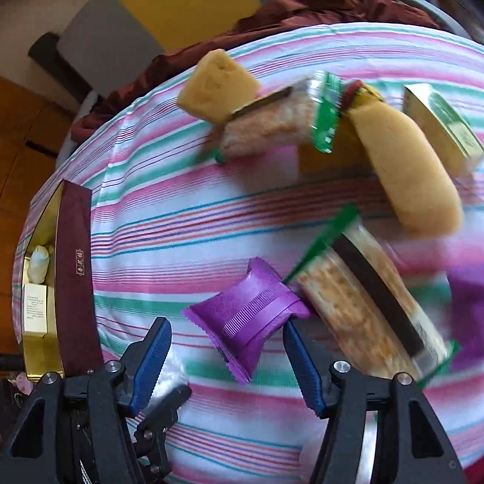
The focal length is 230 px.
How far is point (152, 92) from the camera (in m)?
0.285
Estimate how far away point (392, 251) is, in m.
0.113
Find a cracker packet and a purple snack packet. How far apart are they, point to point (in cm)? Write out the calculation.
Cracker packet: pixel (350, 281), depth ~ 10.2 cm
Purple snack packet: pixel (238, 318), depth ~ 11.1 cm
Difference across the image ~ 5.9 cm
Depth difference = 11.1 - 10.2 = 0.9 cm
Straight-line distance = sqrt(difference across the image**2 + depth difference**2) = sqrt(5.9**2 + 0.9**2) = 6.0 cm
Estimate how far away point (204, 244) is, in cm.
17.6
